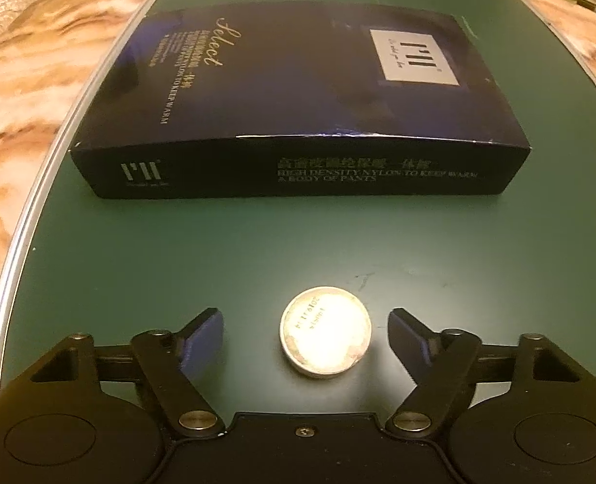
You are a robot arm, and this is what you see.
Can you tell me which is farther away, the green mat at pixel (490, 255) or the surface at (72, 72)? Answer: The surface at (72, 72).
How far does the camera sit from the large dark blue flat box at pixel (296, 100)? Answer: Its depth is about 18.9 cm.
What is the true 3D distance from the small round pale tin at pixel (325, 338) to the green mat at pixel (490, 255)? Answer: It comes to 11.8 cm.
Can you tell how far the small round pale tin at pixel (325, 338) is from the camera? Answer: Maybe 15.4 cm.
